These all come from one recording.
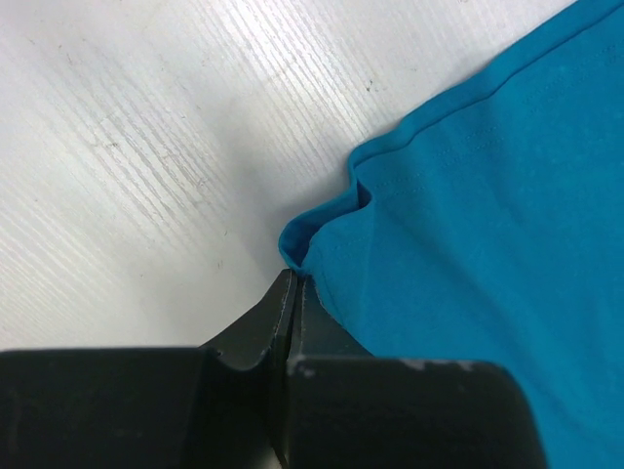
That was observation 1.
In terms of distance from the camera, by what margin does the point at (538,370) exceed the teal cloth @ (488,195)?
3.9 centimeters
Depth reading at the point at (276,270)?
18.5 centimeters
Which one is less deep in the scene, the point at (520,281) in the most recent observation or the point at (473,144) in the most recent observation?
the point at (473,144) in the most recent observation
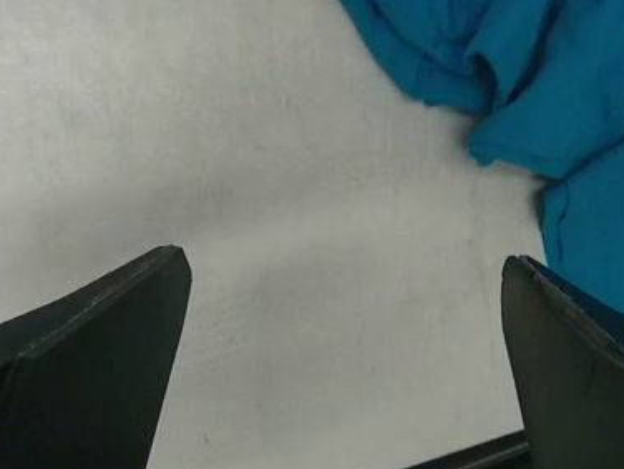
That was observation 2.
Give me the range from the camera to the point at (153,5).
25.7 centimeters
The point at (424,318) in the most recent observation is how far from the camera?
31.6 centimeters
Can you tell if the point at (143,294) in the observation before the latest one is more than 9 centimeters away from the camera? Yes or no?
yes
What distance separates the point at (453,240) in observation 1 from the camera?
18.9 centimeters
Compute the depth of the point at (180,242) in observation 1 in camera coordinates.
17.4 centimeters
